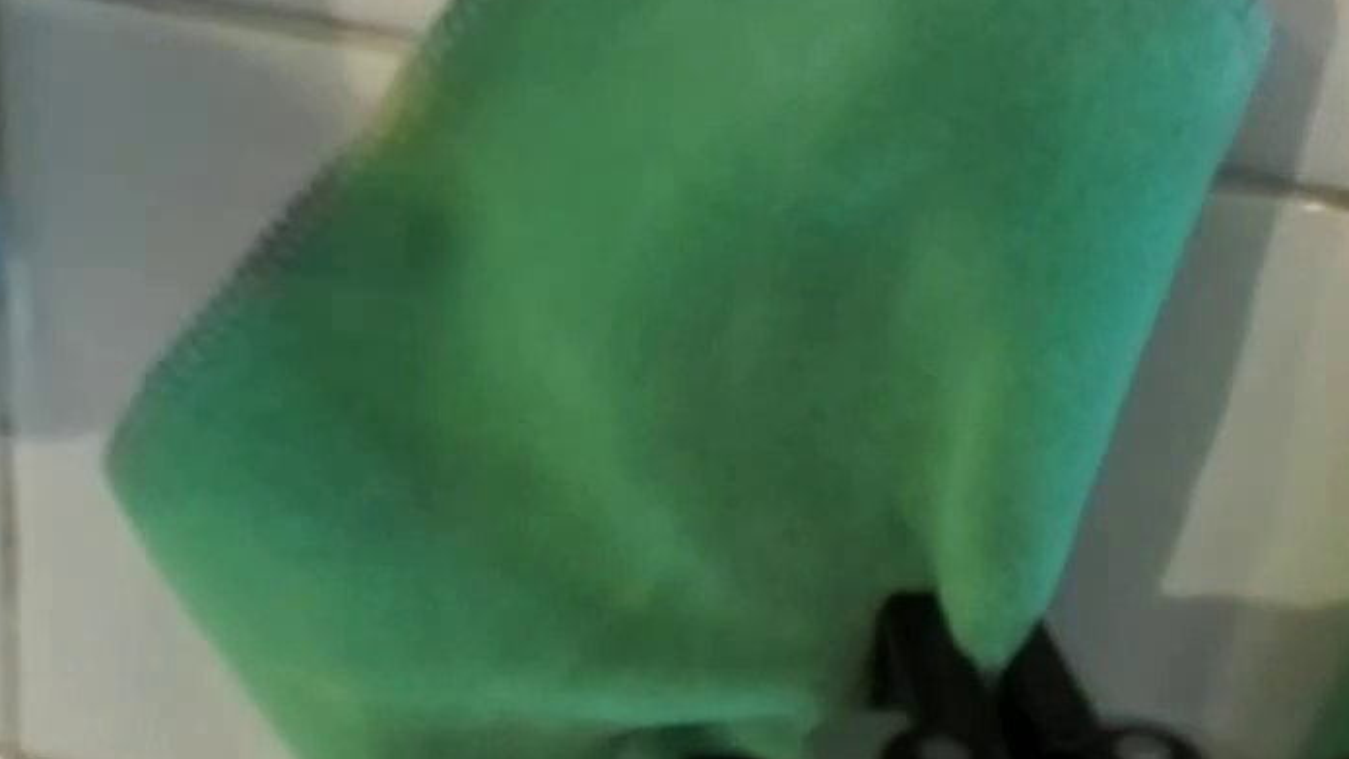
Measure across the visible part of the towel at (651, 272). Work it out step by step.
Physical span ≈ 9.1 cm
Opposite edges: (405, 74), (1049, 592)
Apparent span = sqrt((1049 - 405)^2 + (592 - 74)^2) = 826 px
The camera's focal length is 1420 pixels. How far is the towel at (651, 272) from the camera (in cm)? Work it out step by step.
Depth = focal length * physical span / apparent span = 1420 * 9.1 / 826 = 15.6 cm
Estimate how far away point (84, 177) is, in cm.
17.9
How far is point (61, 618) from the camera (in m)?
0.206
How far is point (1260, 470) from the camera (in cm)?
16.8
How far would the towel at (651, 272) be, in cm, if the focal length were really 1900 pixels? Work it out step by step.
Depth = focal length * physical span / apparent span = 1900 * 9.1 / 826 = 20.9 cm
